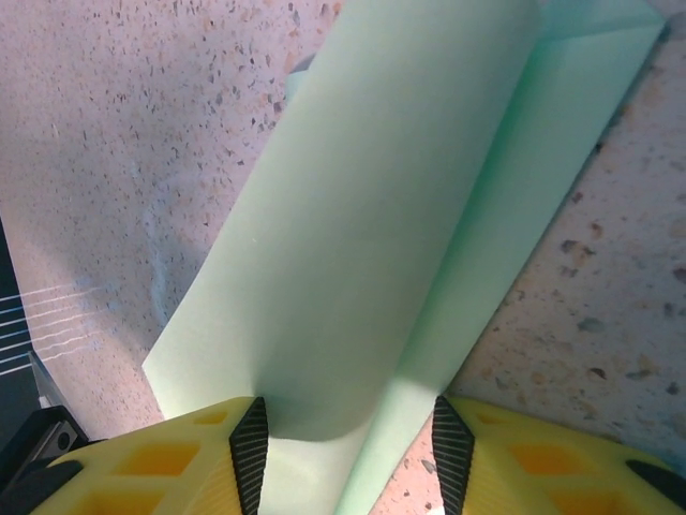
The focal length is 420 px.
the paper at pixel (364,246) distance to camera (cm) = 8
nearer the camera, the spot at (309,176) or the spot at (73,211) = spot at (309,176)
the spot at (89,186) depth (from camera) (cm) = 24
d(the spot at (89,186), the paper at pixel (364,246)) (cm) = 22
